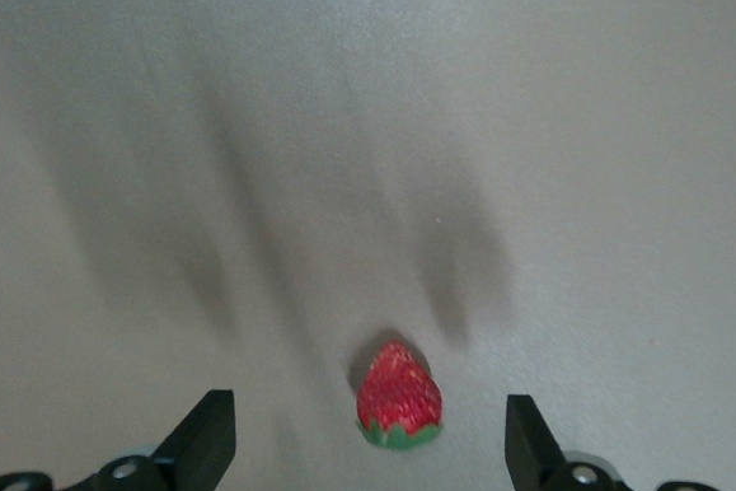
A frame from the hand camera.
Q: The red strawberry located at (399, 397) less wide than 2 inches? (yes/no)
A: Yes
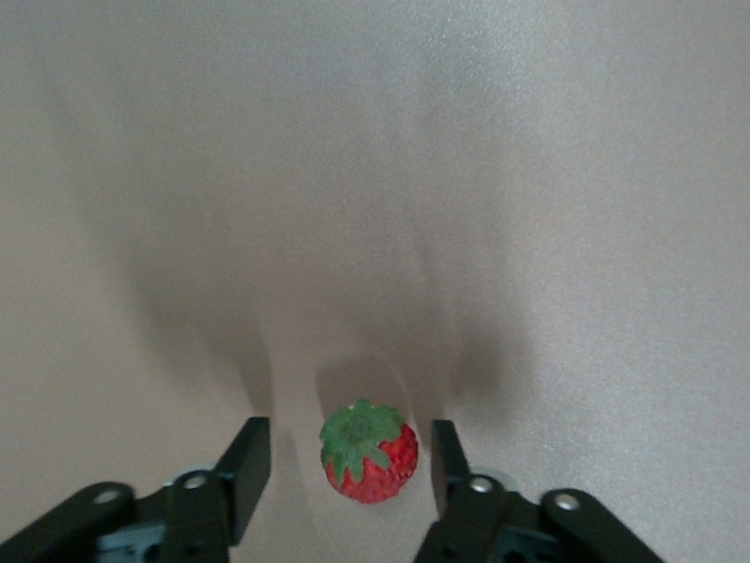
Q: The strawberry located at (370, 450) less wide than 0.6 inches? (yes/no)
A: No
